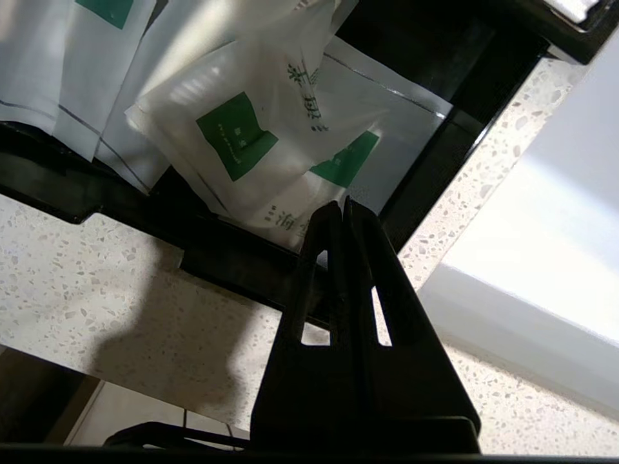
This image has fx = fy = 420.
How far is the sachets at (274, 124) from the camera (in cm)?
16.5
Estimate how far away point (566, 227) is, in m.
0.390
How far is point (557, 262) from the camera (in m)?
0.393
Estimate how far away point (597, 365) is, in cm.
38.1
